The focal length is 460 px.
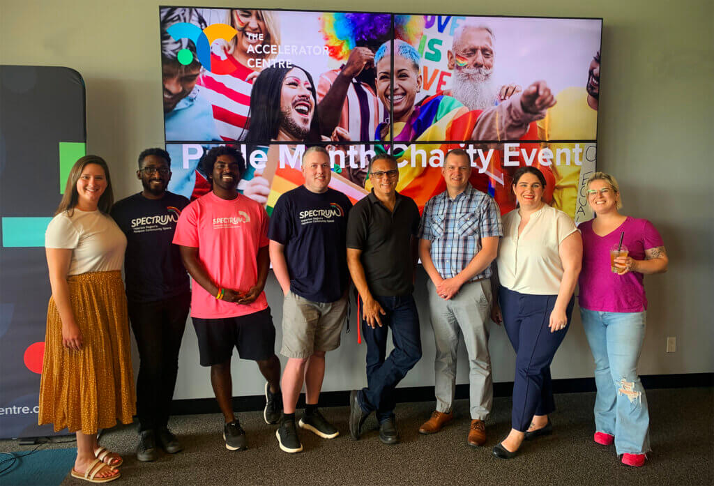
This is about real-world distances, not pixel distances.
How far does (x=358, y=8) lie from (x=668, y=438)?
134 inches

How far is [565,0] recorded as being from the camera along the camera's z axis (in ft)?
10.7

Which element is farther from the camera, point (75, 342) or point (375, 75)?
point (375, 75)

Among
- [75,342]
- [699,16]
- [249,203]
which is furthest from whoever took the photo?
[699,16]

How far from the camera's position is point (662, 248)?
2.52m

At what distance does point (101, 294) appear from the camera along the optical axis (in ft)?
7.67

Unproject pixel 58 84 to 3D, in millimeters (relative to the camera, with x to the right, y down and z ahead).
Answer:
(-1789, -950, 2742)

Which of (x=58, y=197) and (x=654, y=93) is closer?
(x=58, y=197)

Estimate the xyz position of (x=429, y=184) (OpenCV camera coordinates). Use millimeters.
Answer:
(495, -402, 3133)

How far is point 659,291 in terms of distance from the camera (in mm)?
3523

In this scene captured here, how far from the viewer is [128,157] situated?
3.02 meters

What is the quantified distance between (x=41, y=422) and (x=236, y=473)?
3.30ft

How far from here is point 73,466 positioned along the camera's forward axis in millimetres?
2537

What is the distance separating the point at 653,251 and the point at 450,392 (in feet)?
4.69

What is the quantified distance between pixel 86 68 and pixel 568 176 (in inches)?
131

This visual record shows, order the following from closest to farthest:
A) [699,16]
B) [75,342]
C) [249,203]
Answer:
[75,342] < [249,203] < [699,16]

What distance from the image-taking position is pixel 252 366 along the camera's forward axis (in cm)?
326

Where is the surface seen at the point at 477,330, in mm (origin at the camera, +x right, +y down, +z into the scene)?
(716, 523, 2721)

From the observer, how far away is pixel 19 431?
281 cm

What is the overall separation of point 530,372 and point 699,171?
2.29 meters

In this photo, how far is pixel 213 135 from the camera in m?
2.95

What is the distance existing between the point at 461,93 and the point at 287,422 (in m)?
2.40

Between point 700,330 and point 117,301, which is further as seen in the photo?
point 700,330
